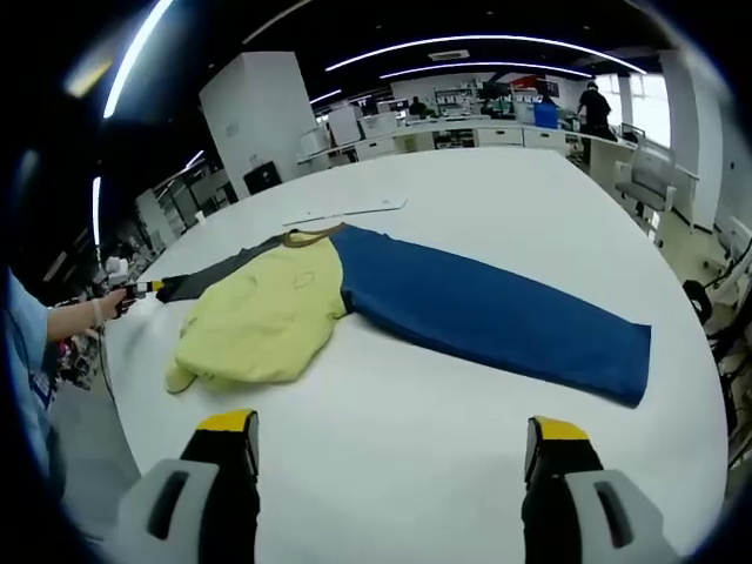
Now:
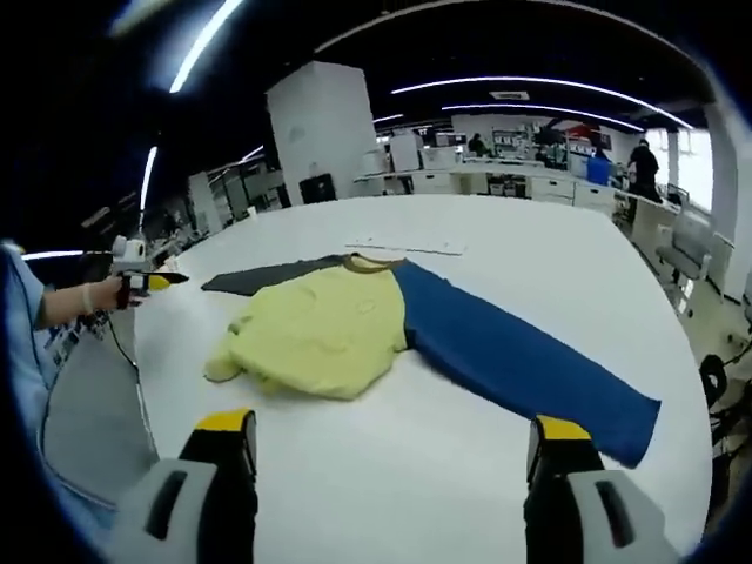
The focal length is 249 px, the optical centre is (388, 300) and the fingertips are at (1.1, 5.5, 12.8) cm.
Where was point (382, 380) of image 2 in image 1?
[324, 351]
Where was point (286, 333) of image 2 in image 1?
[225, 325]
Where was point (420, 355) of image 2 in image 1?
[360, 317]
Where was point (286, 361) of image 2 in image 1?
[229, 354]
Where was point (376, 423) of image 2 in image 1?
[325, 398]
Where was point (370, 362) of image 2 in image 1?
[310, 336]
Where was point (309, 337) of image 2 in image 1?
[250, 325]
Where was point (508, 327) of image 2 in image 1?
[458, 271]
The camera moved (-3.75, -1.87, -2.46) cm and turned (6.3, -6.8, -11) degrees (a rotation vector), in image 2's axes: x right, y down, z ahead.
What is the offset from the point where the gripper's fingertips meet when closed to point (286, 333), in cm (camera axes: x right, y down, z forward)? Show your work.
Same point in image 1: (225, 325)
Lens distortion: too large to triangulate
Estimated depth ≈ 28.0 cm
Right of the camera ≈ -12.3 cm
Down from the camera ≈ 3.9 cm
Offset = (right, down, depth) - fingertips = (-12.3, 3.9, 28.0) - (1.1, 5.5, 12.8) = (-13.4, -1.6, 15.2) cm
Between the fingers? no
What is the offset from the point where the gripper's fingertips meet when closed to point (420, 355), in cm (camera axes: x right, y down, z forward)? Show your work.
Same point in image 1: (360, 317)
Lens distortion: small
Without the rotation = (360, 317) rotated by (-6.3, 6.8, 11) degrees = (384, 342)
Shift in x = 384 - 420 = -36 px
Pixels from centre = 384 - 388 = -4 px
Depth = (focal length · move right - pixels from centre · move ahead) / shift = (249 · (-3.75) - (-4) · (-2.46)) / (-36) = (-933.75 - 9.84) / (-36) = -943.59 / (-36) = 26.2 cm
Right of the camera = (x - centre x) · depth / focal length = (420 - 388) · 26.2 / 249 = 3.4 cm
Down from the camera = (y - centre y) · depth / focal length = (355 - 300) · 26.2 / 249 = 5.8 cm
Offset = (right, down, depth) - fingertips = (3.4, 5.8, 26.2) - (1.1, 5.5, 12.8) = (2.3, 0.3, 13.4) cm
Between the fingers? no
